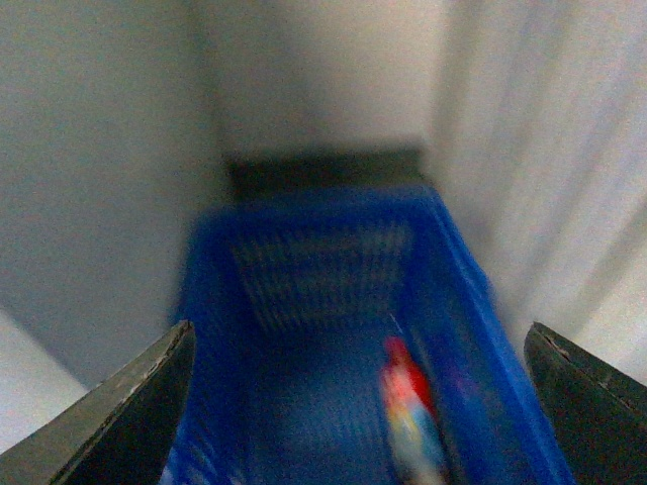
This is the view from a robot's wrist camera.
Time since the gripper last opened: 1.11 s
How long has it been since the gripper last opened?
It has been 1.11 s since the gripper last opened.
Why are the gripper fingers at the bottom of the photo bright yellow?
They aren't yellow; the gripper fingers are black or dark grey.
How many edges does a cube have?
Twelve edges
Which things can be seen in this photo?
A blue bin, a blurry item inside it, pale surfaces around it, and two dark gripper fingers are in view.
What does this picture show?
It shows a blurry view past two dark gripper fingers into a blue bin holding an elongated item, with pale surfaces around the bin.
How far back is the spot at (334,445) relative to the spot at (450,288), as seen by the camera?
Approximately 0.107m.
